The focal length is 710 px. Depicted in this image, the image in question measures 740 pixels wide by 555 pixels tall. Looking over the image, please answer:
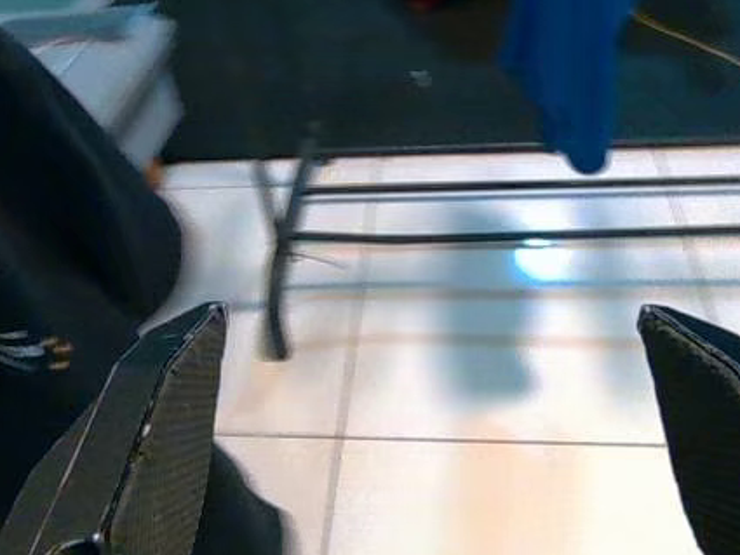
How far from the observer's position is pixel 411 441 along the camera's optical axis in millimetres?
960

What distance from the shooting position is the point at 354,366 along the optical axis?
3.424ft

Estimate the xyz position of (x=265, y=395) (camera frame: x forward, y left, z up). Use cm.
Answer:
(102.1, 14.9, -16.7)

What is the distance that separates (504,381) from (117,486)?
0.960 metres

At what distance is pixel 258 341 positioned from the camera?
3.552 ft

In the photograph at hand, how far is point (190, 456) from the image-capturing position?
90 millimetres

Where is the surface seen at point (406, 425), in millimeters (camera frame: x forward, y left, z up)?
(975, -50, -200)

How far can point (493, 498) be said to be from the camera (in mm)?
896

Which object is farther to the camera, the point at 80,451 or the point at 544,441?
the point at 544,441

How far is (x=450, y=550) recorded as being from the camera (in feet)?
2.829

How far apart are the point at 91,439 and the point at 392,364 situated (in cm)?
96.6

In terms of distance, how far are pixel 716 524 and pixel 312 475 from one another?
0.891m

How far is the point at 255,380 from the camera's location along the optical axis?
1037 mm

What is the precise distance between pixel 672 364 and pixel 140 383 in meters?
0.070

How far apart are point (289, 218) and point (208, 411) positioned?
0.956 meters

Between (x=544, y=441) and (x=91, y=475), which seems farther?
(x=544, y=441)

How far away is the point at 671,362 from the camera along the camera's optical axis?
0.097 m

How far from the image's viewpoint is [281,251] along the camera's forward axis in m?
1.019

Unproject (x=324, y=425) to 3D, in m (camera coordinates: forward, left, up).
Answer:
(0.986, 0.062, -0.202)
